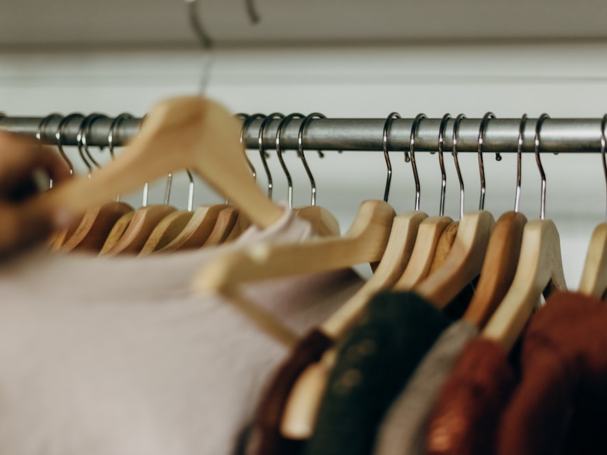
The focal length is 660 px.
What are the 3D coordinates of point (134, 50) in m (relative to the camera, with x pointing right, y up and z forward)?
(-0.27, 0.28, 1.04)

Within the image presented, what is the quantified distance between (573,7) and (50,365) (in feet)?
2.08

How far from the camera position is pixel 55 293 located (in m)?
0.37

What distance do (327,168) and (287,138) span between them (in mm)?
340

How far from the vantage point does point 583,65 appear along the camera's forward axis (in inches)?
32.8

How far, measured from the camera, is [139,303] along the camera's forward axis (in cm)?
38

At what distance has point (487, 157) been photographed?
34.5 inches

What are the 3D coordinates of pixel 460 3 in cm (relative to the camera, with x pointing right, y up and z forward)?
(17, 24, 72)

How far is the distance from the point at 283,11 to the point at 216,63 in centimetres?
24

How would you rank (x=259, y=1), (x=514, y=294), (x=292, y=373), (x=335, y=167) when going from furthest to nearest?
(x=335, y=167)
(x=259, y=1)
(x=514, y=294)
(x=292, y=373)

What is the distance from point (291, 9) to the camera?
777 mm

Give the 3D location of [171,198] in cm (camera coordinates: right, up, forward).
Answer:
(-20, 5, 102)

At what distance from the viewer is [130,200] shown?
41.3 inches

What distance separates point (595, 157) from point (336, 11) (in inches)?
14.8

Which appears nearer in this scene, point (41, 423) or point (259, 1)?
point (41, 423)

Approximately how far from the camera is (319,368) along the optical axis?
0.37 meters

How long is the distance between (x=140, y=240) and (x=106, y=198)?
0.81ft

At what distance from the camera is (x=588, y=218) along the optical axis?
826 mm

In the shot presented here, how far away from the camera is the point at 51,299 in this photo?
0.37m

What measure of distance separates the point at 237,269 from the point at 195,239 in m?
0.25

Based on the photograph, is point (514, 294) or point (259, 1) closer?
point (514, 294)

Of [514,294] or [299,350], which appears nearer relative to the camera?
[299,350]

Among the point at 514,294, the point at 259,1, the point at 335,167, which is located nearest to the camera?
the point at 514,294
